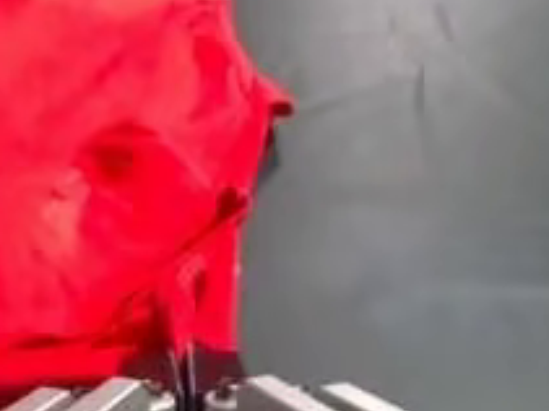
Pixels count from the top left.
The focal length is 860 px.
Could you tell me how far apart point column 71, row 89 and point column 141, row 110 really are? 3.8 centimetres
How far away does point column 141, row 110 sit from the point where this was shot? 34.2 centimetres
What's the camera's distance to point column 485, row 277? 31.8 centimetres
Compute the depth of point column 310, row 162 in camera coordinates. 36.3 centimetres
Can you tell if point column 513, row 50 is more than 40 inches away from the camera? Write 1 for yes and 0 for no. 0
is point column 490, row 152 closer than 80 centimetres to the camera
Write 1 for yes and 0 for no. 1
